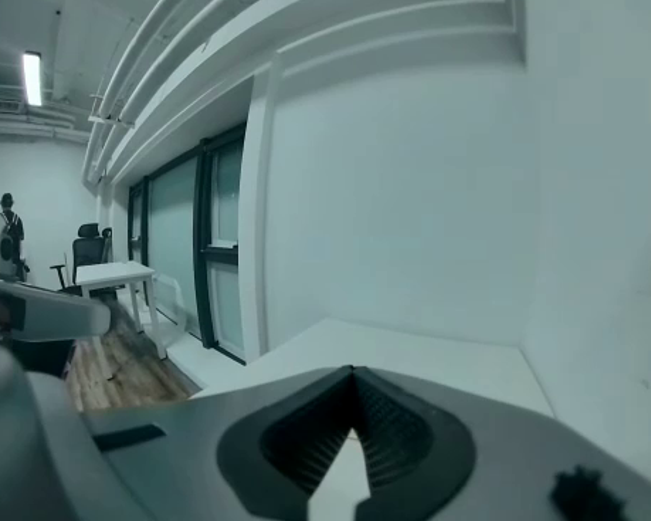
| the spot at (219, 213) z distance from camera | 160.3 centimeters |
| the spot at (427, 234) z distance from camera | 55.0 centimeters |
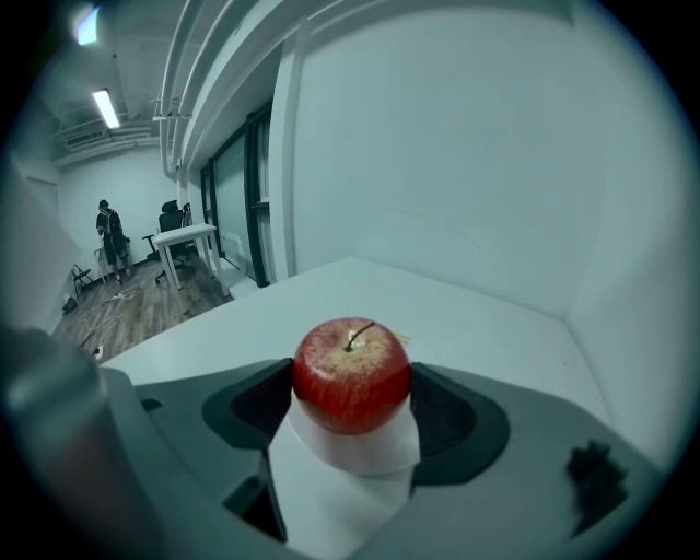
| the spot at (429, 406) z distance from camera | 6.4 centimeters |
| the spot at (268, 248) z distance from camera | 152.3 centimeters |
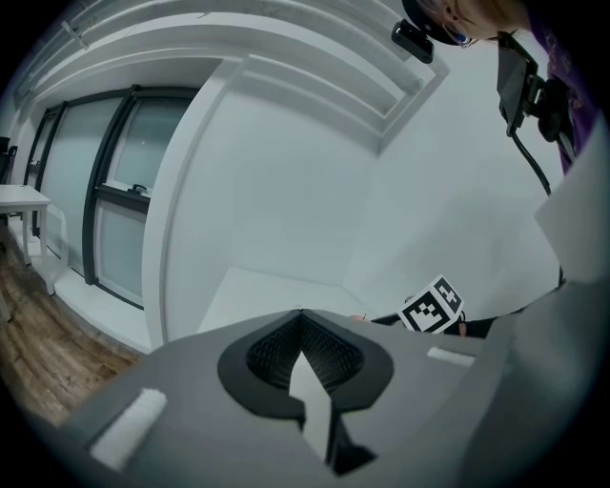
| the spot at (296, 117) z distance from camera | 59.3 centimeters |
| the spot at (240, 205) z distance from camera | 60.0 centimeters |
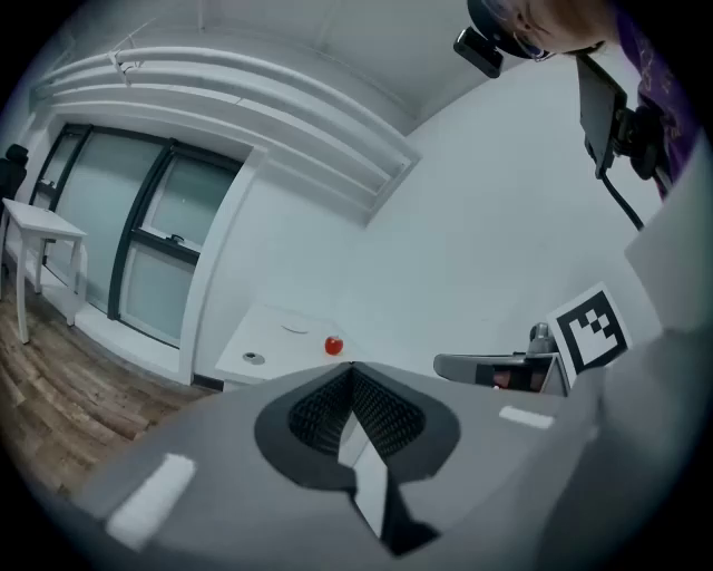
| the spot at (456, 281) z distance from camera | 55.4 centimeters |
| the spot at (267, 258) z distance from camera | 106.1 centimeters |
